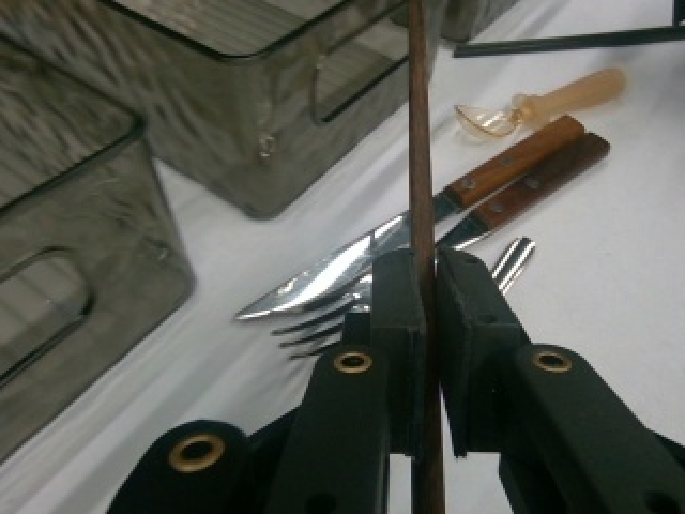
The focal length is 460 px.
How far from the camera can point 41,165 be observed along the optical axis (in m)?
0.21

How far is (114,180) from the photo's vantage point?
0.407 feet

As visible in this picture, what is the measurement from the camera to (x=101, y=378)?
0.532ft

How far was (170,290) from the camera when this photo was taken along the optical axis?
6.70 inches

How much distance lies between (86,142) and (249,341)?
8.6 centimetres

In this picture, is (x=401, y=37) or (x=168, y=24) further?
(x=168, y=24)

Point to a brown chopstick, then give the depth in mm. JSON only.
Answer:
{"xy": [420, 129], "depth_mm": 121}

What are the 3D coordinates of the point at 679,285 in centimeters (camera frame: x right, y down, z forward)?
(14.8, 1.3, 19.1)

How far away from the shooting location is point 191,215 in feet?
0.68

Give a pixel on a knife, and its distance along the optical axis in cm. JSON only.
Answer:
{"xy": [356, 262], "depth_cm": 18.8}

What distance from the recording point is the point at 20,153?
216 mm

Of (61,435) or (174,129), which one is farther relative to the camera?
(174,129)

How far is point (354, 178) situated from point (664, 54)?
0.26m

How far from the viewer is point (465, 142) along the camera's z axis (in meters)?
0.24

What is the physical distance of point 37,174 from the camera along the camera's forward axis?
0.703 feet

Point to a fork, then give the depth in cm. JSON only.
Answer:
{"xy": [317, 322], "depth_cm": 17.4}

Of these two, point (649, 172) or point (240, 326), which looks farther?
point (649, 172)

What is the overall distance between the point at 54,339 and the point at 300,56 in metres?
0.12

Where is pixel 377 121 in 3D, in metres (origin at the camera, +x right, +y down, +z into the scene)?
(0.019, -0.071, 0.239)

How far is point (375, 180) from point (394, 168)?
1.4cm
